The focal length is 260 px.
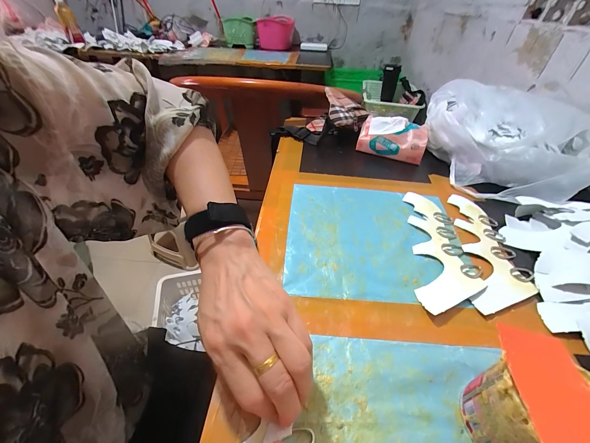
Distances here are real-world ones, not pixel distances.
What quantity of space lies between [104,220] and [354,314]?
0.938 ft

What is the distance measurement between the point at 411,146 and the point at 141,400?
0.577 metres

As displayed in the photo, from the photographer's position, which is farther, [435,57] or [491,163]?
[435,57]

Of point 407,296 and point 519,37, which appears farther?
point 519,37

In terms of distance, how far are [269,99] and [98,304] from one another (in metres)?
0.546

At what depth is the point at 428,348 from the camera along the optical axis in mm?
259

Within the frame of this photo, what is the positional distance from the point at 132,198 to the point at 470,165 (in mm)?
556

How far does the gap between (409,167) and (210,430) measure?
525 mm

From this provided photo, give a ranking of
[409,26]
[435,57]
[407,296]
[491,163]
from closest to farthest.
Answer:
[407,296]
[491,163]
[435,57]
[409,26]

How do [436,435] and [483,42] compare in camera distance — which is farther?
[483,42]

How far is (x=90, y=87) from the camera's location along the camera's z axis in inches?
8.91

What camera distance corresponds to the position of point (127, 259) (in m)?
1.125

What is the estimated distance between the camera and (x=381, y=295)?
0.298 metres

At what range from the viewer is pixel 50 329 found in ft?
0.663

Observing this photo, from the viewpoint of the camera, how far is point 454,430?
0.691 ft

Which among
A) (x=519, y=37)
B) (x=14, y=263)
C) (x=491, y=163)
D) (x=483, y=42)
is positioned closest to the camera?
(x=14, y=263)

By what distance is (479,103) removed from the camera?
51.3 centimetres

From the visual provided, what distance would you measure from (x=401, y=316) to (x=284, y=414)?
15.9 centimetres

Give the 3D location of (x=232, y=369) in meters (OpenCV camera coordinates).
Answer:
(-0.045, 0.107, 0.187)

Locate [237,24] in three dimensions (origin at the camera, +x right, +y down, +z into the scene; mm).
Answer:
(-274, -939, 1239)

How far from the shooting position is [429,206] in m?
0.418

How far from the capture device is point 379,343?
0.260m

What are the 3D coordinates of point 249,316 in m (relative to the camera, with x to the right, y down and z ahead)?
(-0.034, 0.071, 0.195)
